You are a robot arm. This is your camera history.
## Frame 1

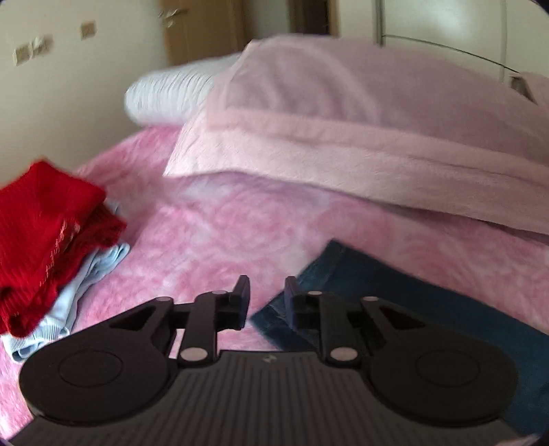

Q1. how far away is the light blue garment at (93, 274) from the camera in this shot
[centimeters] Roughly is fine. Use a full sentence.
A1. The camera is separated from the light blue garment at (93, 274) by 24 cm.

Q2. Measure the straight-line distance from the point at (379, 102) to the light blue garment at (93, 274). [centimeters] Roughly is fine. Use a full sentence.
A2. The direct distance between the point at (379, 102) and the light blue garment at (93, 274) works out to 37 cm.

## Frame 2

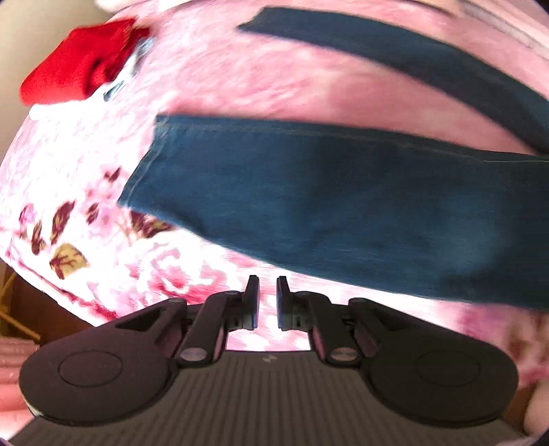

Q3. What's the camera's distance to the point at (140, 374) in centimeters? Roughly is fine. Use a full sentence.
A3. Measured from the camera, the point at (140, 374) is 5 cm away.

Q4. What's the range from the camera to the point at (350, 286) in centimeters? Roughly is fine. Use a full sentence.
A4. Measured from the camera, the point at (350, 286) is 18 cm away.

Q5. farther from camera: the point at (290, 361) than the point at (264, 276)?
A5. no

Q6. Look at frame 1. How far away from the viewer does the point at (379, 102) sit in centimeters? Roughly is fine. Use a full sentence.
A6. Measured from the camera, the point at (379, 102) is 23 cm away.

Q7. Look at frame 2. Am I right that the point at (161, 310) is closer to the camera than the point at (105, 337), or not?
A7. no

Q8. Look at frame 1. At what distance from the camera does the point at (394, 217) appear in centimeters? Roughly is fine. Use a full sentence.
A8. Relative to the camera, the point at (394, 217) sits at a depth of 24 cm.

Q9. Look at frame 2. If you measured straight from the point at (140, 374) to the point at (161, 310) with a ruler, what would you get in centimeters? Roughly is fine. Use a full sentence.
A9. distance from the point at (140, 374) to the point at (161, 310) is roughly 4 cm

